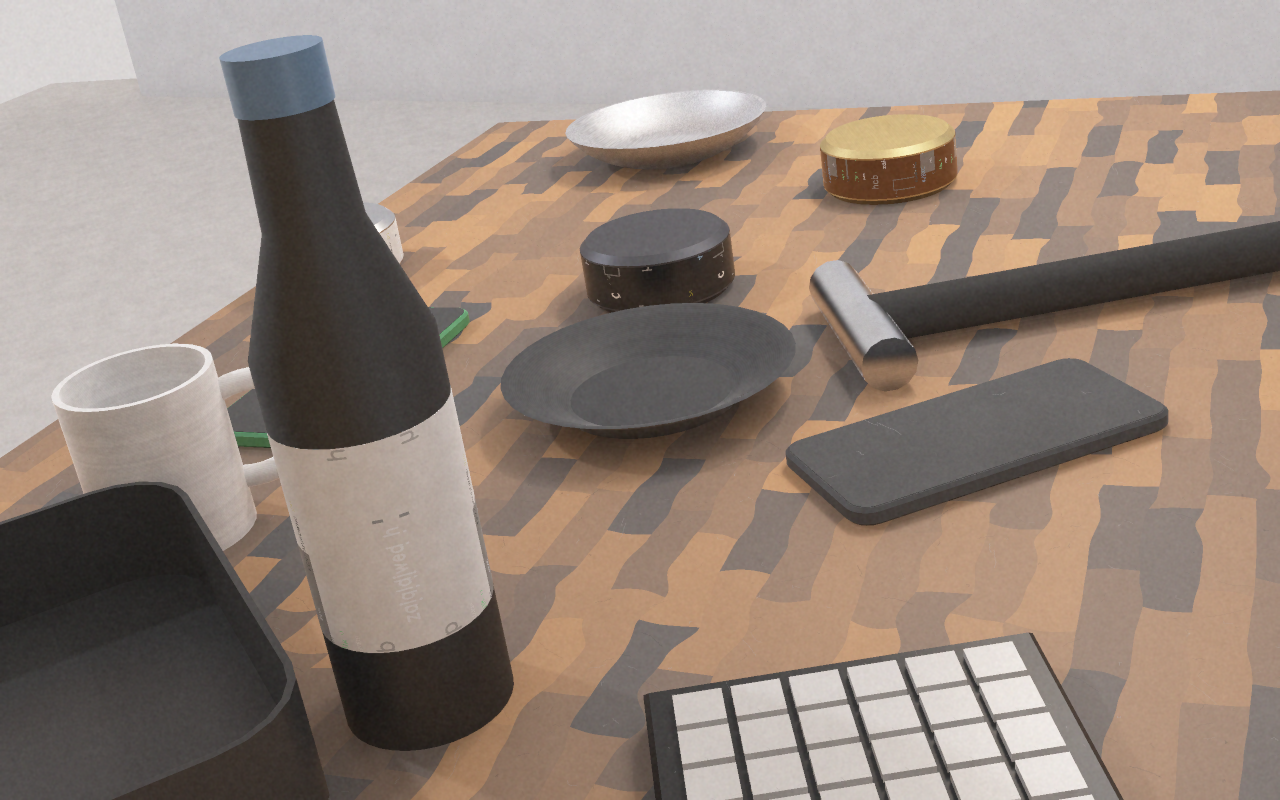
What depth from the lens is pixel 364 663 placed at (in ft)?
1.637

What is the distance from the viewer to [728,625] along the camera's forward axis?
1.810ft

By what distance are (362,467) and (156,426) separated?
0.643 ft

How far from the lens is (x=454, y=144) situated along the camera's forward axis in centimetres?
465.3

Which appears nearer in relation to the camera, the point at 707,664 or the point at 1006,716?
the point at 1006,716

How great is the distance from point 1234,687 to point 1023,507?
0.431 ft

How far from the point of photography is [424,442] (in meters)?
0.473

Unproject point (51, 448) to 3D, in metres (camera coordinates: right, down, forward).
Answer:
(-0.304, 0.025, 0.786)

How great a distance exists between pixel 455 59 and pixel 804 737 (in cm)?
483.6

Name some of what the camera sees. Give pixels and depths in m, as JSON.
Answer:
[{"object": "bowl", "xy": [667, 127], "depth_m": 1.152}, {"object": "phone", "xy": [972, 439], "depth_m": 0.635}]

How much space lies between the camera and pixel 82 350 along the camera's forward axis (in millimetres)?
3464

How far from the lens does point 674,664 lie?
534 millimetres

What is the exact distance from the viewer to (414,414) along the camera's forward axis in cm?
46.8

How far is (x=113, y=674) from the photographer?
57.5 cm

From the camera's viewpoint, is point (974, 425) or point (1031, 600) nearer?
point (1031, 600)

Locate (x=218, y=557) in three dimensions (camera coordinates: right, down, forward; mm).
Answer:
(-154, 58, 556)

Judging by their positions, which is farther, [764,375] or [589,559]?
[764,375]

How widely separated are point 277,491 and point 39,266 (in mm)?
3730
